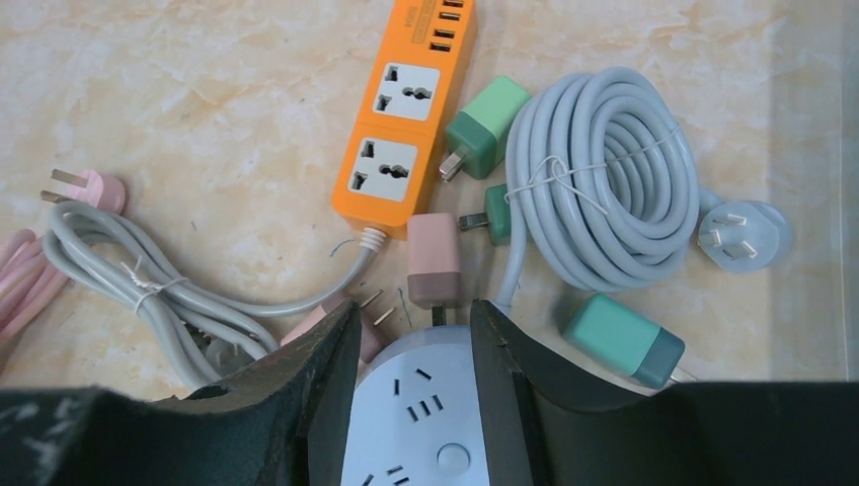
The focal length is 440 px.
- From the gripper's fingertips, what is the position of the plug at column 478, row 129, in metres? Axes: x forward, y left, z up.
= (0.082, -0.030, 0.082)
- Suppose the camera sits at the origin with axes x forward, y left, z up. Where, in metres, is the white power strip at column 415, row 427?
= (0.195, 0.006, -0.081)
